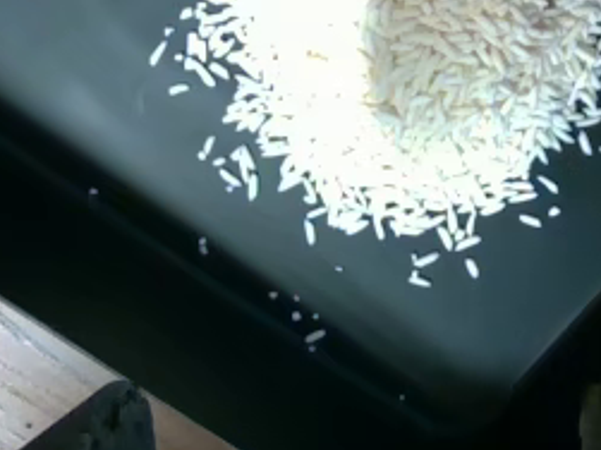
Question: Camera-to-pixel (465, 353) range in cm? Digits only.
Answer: 20.9

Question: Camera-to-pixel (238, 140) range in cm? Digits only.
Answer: 19.1

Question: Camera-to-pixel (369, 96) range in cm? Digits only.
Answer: 18.2

